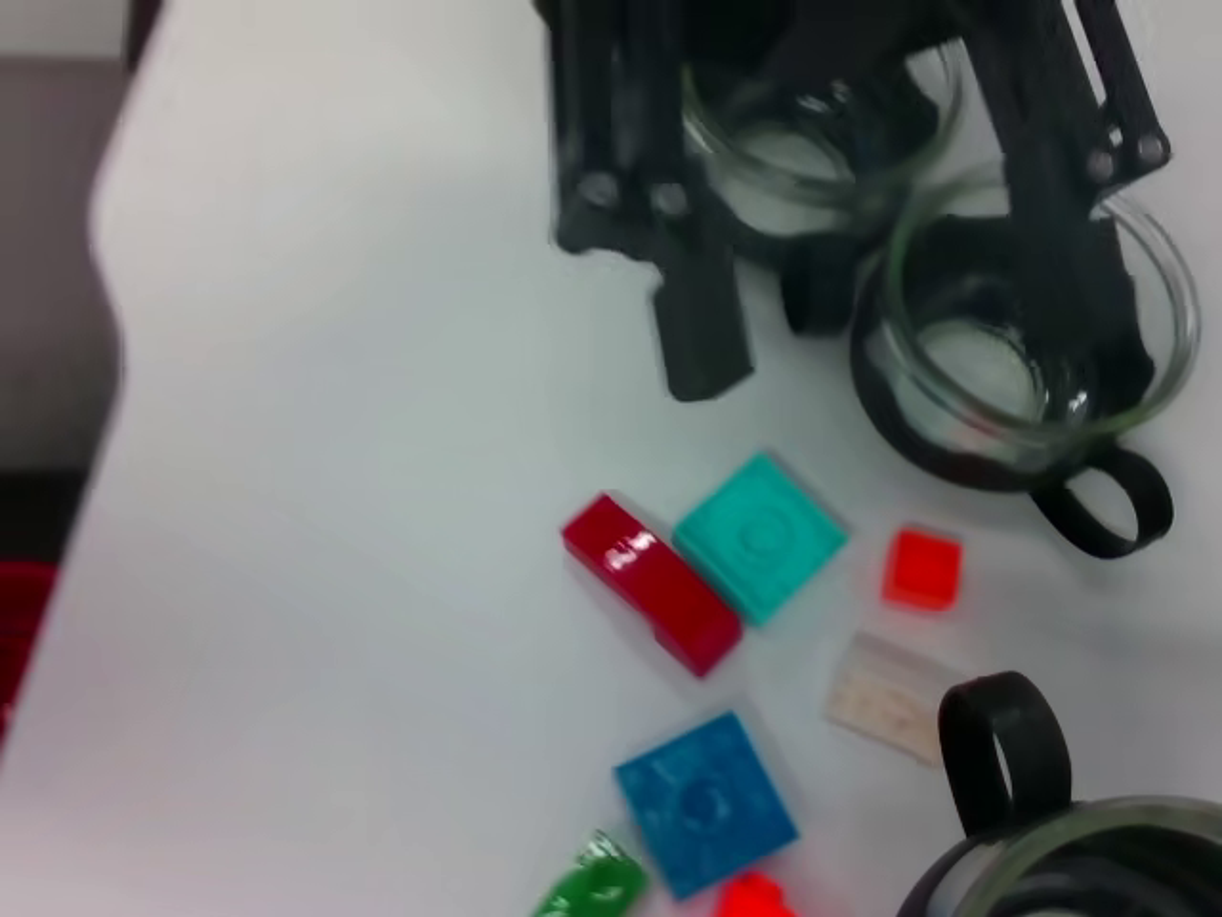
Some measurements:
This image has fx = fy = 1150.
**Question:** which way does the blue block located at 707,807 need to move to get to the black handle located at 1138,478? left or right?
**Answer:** Right.

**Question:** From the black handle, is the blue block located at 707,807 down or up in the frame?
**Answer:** Down.

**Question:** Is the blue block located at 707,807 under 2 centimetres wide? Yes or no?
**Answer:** No.

